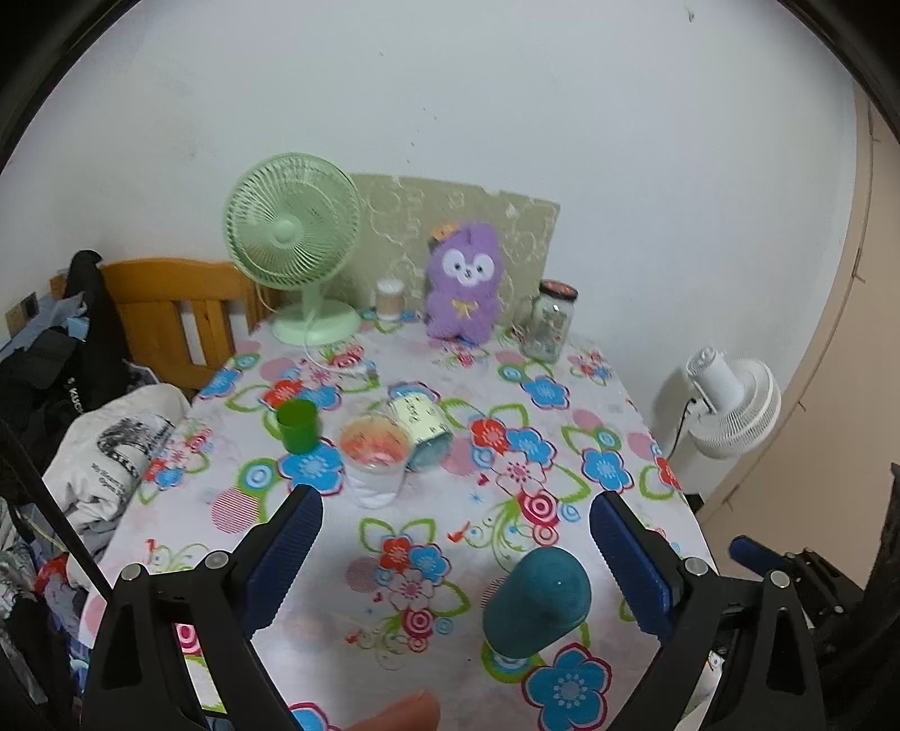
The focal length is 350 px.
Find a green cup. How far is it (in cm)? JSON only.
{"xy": [298, 415], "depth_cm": 37.7}
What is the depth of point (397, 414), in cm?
36.9
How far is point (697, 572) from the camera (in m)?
0.06
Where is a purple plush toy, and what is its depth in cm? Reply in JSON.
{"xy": [464, 270], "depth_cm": 58.7}
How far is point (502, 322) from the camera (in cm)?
73.5
